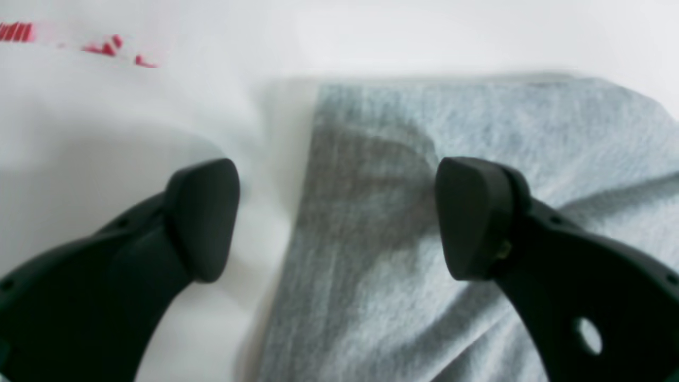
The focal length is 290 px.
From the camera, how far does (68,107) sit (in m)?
0.117

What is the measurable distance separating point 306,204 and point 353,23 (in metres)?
0.091

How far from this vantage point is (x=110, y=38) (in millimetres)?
121

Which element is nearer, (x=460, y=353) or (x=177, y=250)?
(x=177, y=250)

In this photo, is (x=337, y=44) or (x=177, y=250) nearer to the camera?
(x=177, y=250)

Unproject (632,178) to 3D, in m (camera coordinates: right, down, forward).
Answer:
(0.162, -0.009, 0.160)

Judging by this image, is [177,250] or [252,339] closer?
[177,250]

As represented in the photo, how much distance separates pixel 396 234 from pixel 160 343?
0.361 ft

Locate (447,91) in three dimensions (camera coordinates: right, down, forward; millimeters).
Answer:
(51, -51, 144)

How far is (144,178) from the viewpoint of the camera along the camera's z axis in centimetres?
12.1

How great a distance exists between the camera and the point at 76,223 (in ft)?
0.376

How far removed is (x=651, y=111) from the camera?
157mm

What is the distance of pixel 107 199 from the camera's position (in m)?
0.118

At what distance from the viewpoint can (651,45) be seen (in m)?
0.170

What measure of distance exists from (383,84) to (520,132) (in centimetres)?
7.5

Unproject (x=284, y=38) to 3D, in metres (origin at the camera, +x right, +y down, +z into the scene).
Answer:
(-0.028, -0.073, 0.135)

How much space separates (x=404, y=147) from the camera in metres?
0.137

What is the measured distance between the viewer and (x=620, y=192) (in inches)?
6.22

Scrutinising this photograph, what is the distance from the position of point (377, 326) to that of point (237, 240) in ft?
0.239

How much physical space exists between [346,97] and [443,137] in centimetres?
5.1

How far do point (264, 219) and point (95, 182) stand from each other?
0.070 meters
